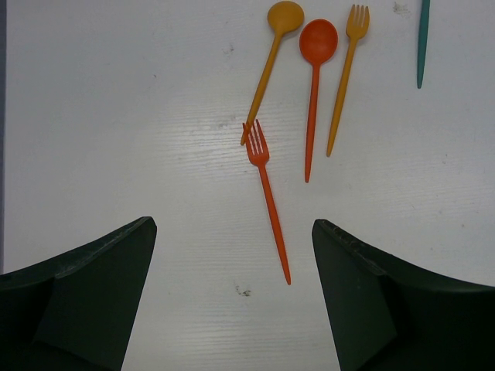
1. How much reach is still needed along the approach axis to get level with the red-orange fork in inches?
Around 4 inches.
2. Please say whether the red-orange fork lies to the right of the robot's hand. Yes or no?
Yes.
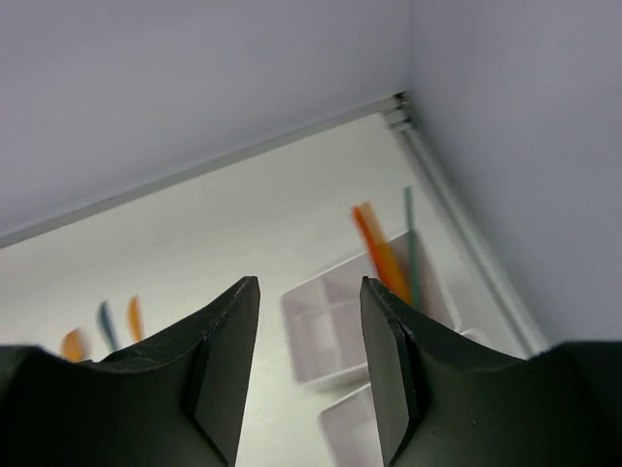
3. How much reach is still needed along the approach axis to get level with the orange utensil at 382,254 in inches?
Around 5 inches.
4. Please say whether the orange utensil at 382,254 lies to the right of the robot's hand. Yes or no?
Yes.
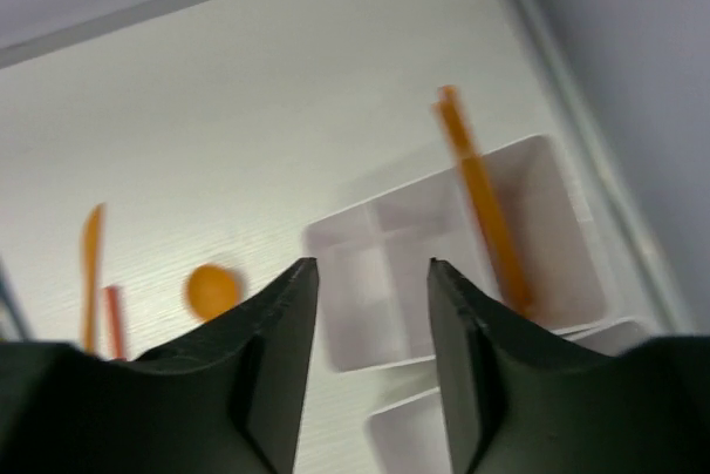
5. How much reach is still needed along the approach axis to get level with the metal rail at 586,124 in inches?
Around 9 inches.
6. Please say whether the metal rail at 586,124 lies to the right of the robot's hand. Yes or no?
Yes.
